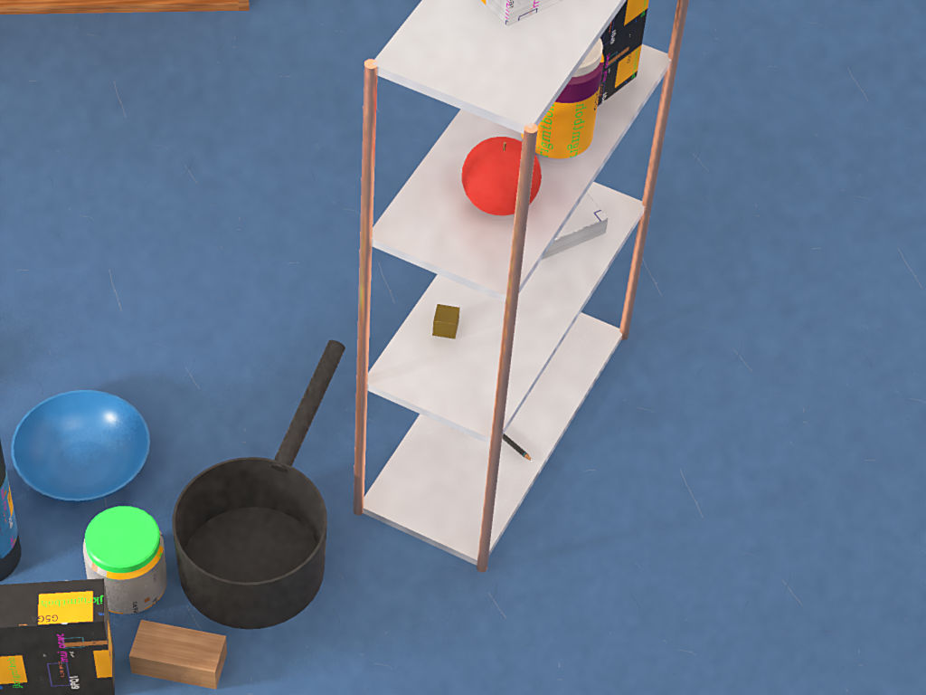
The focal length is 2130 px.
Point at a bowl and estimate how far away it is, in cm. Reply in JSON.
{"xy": [80, 446], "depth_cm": 250.8}
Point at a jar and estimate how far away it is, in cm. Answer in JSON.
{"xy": [127, 558], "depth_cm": 230.5}
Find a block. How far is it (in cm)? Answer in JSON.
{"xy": [446, 321], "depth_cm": 231.4}
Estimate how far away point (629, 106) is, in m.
2.243
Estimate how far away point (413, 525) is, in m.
2.455
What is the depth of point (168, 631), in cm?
232.0
